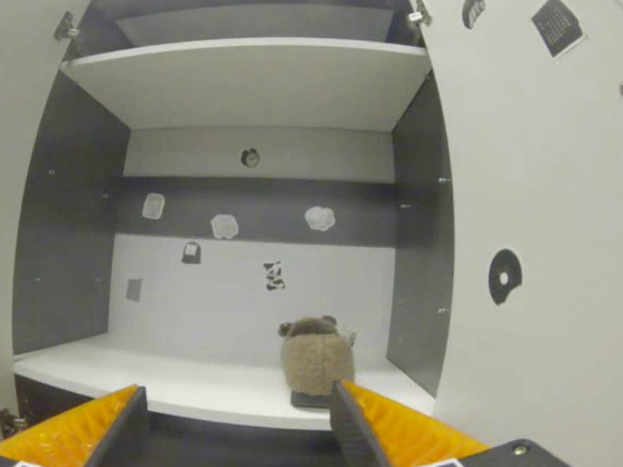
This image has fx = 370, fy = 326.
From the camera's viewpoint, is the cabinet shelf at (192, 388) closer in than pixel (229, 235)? Yes
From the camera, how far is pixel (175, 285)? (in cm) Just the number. 58.7
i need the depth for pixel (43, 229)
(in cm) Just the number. 36.5
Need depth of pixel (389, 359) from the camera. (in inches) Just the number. 22.0
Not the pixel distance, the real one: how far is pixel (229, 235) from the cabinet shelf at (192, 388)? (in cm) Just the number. 32.2
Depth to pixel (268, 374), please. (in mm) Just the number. 446
